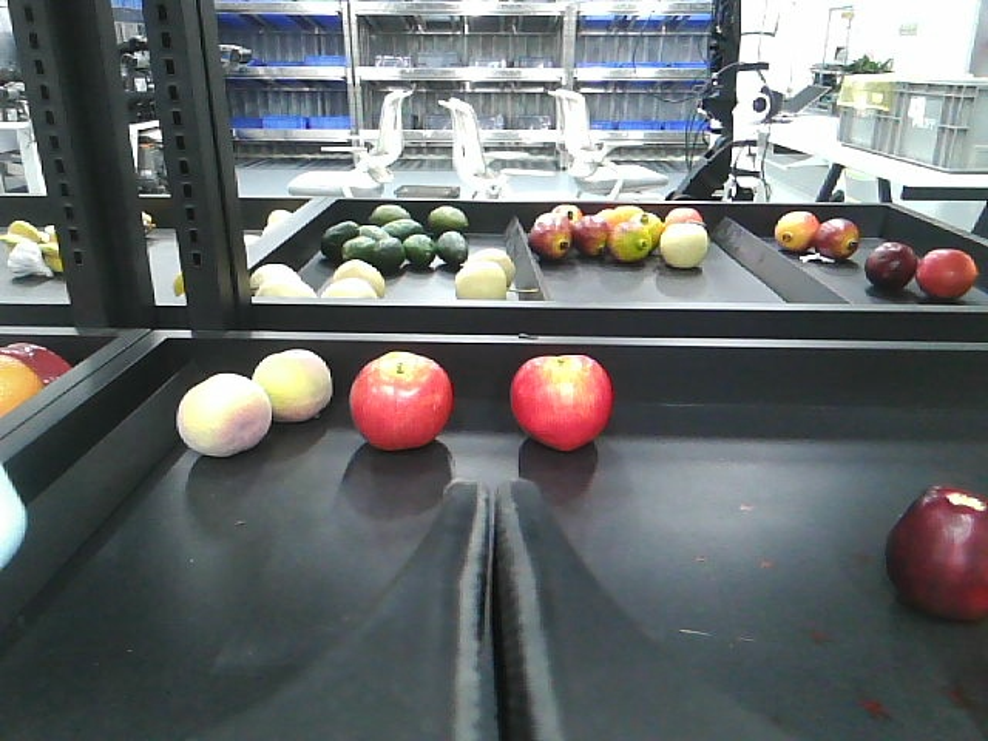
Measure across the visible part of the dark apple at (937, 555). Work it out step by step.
True span ≈ 8.2 cm
Endpoints: (937, 487), (937, 615)
Span in pixels = 615 - 487 = 128 px
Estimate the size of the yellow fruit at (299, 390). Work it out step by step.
True span ≈ 7.4 cm
Endpoints: (279, 352), (313, 416)
Span in pixels = sqrt((313 - 279)^2 + (416 - 352)^2) = 72 px
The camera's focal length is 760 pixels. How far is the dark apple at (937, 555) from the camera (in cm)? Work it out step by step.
Distance from the camera = focal length * true span / span in pixels = 760 * 8.2 / 128 = 48.7 cm
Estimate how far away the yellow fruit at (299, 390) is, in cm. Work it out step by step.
Distance from the camera = focal length * true span / span in pixels = 760 * 7.4 / 72 = 78.1 cm
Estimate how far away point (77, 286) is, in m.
0.854
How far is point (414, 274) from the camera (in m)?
1.300
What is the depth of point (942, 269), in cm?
112.8
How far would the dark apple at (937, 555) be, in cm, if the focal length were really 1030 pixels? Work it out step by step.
Distance from the camera = focal length * true span / span in pixels = 1030 * 8.2 / 128 = 66.0 cm
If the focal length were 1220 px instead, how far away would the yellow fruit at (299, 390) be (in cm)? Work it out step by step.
Distance from the camera = focal length * true span / span in pixels = 1220 * 7.4 / 72 = 125.4 cm
